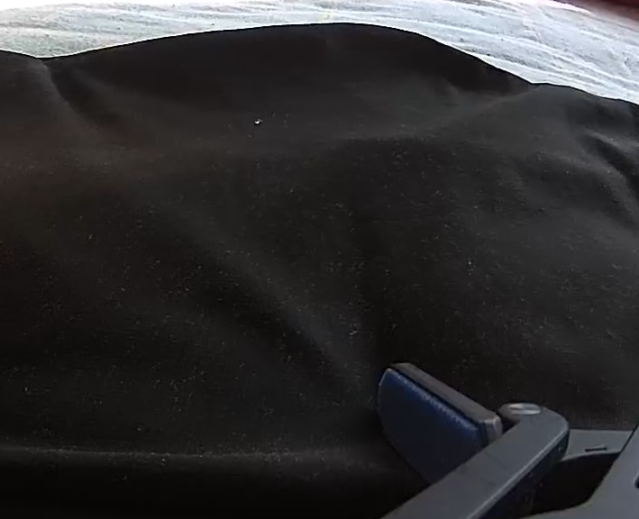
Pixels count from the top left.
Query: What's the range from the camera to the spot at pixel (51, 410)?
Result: 0.135 metres
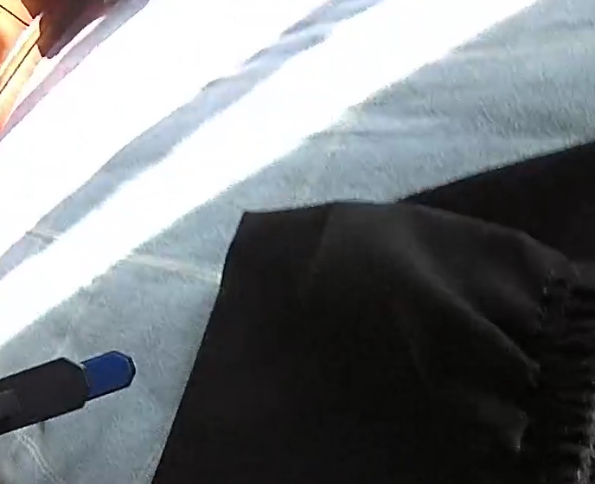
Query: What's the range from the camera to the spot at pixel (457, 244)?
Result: 0.249 metres
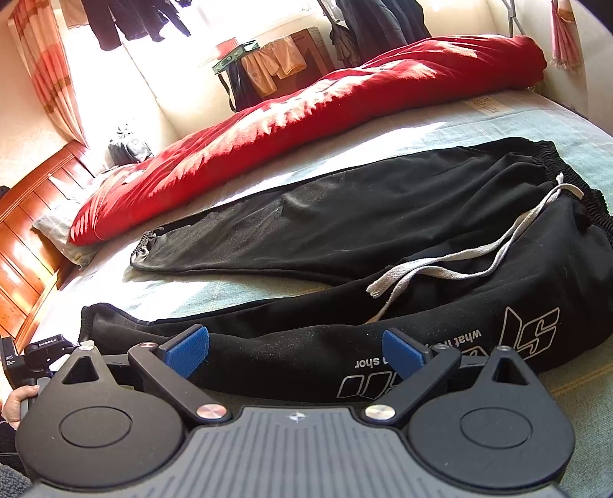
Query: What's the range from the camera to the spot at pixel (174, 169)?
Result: 0.782 metres
